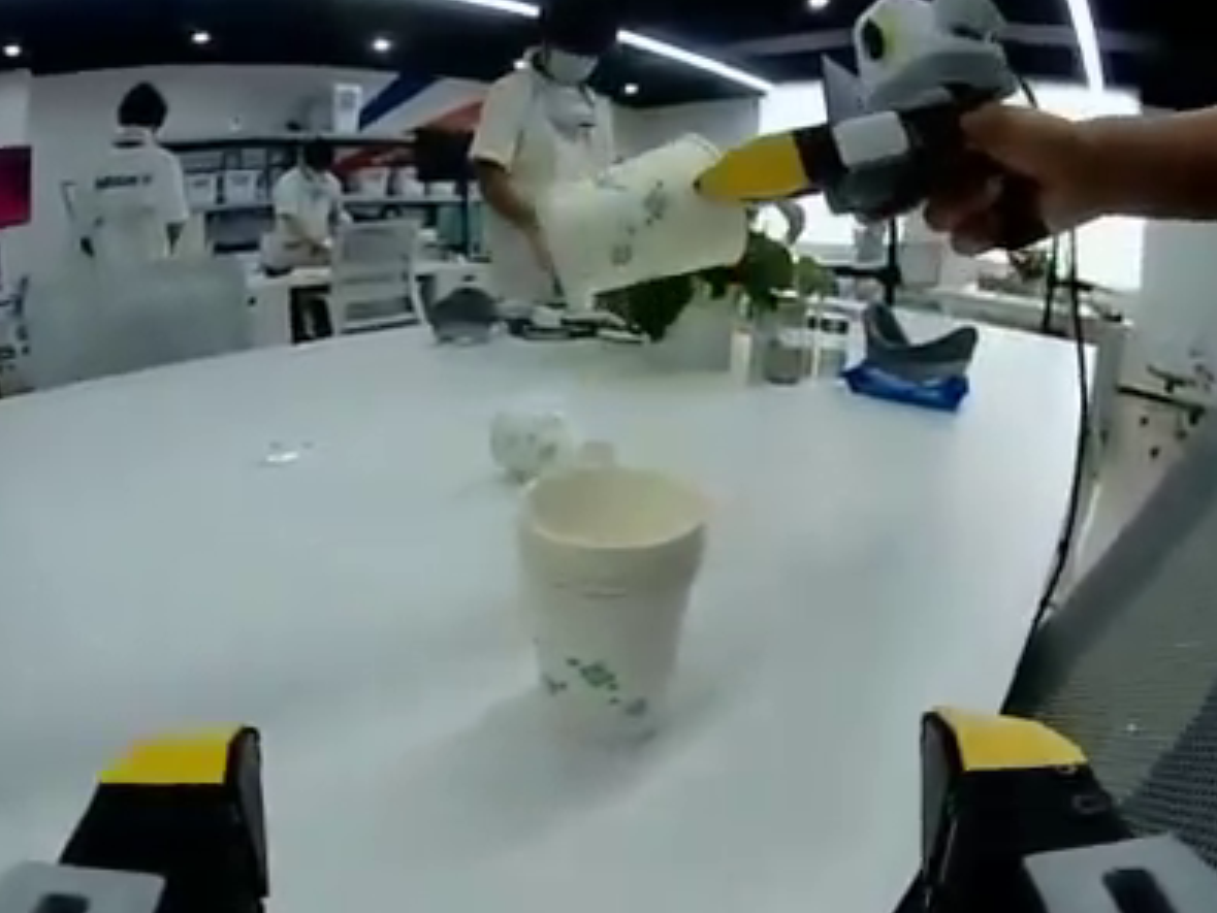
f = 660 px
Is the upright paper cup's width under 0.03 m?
no
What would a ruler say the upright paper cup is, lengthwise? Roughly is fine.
roughly 0.10 m
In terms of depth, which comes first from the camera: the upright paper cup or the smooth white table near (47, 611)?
the upright paper cup
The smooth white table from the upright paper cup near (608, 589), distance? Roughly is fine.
roughly 0.36 m
